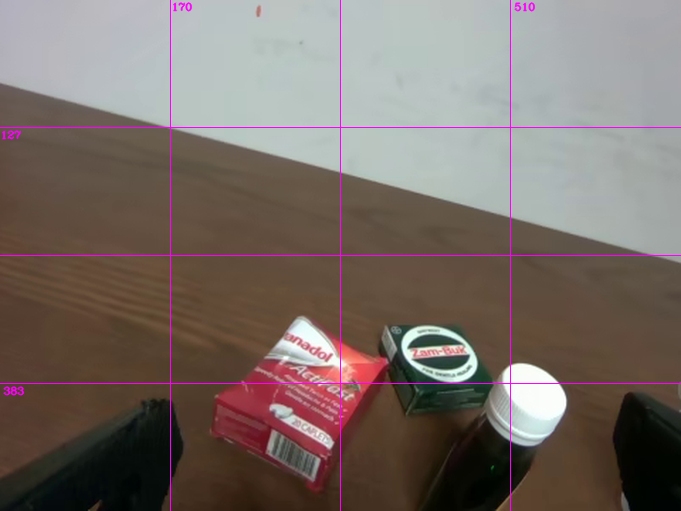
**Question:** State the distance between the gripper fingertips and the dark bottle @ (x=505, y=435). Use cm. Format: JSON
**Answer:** {"estimate_cm": 12.0}

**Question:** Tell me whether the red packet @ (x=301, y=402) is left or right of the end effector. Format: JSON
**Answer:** {"estimate": "left"}

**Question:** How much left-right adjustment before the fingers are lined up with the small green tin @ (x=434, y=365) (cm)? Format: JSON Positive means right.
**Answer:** {"right_cm": 3.4}

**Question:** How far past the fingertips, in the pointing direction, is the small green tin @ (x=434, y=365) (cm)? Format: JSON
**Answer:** {"estimate_cm": 18.8}

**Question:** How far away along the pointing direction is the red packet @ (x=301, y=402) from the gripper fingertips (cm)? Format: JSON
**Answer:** {"estimate_cm": 12.5}

